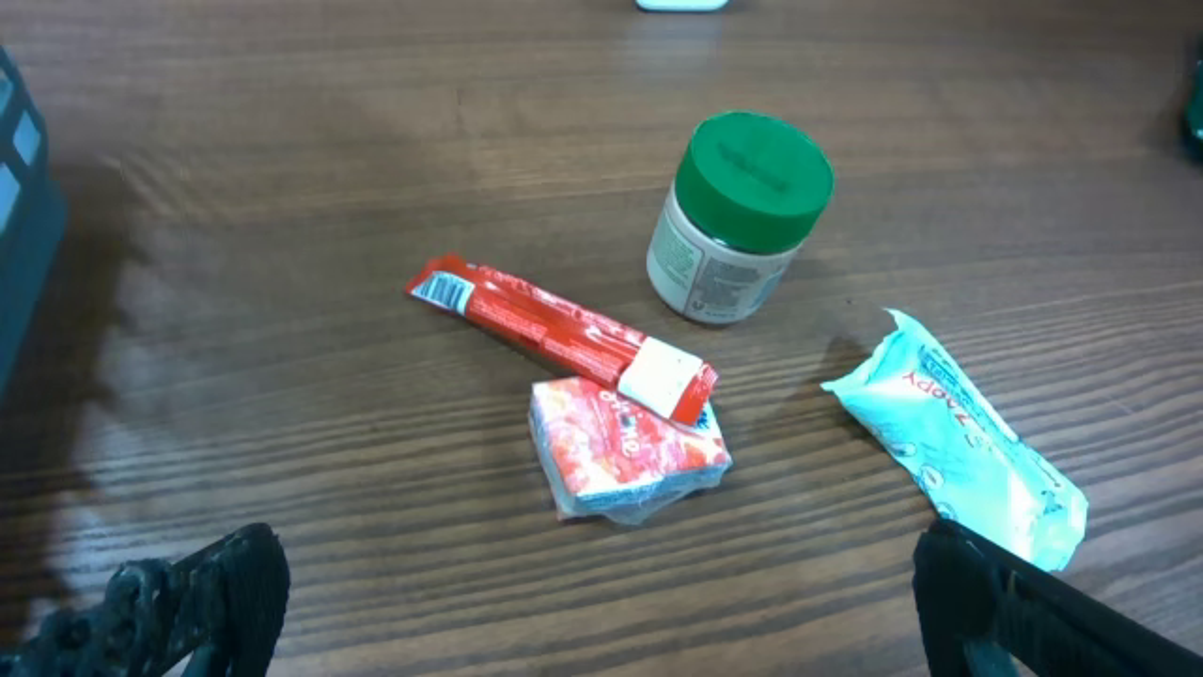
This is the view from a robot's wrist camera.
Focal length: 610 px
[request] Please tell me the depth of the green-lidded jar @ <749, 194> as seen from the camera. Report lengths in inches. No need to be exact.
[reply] about 10 inches
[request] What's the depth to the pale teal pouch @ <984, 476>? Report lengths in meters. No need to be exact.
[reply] about 0.27 meters
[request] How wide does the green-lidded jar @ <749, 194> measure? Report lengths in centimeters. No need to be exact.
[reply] about 6 centimeters
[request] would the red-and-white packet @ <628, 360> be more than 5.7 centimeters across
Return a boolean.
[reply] false
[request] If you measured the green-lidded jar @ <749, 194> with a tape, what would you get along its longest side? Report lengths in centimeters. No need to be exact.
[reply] about 10 centimeters
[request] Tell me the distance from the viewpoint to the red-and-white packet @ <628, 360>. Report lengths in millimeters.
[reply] about 252 millimeters
